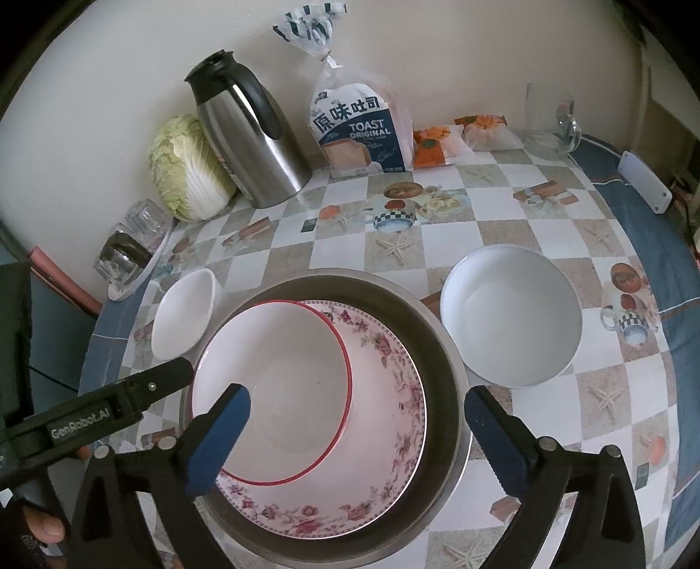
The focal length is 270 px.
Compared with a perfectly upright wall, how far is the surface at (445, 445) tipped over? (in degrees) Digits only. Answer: 80
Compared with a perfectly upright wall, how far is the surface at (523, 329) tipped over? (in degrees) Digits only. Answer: 78
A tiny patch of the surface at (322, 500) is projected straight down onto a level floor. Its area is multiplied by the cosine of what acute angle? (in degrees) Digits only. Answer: 22
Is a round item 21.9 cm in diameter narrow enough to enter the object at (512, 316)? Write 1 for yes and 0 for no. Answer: 0
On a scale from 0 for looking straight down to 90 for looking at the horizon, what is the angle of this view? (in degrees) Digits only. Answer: 38
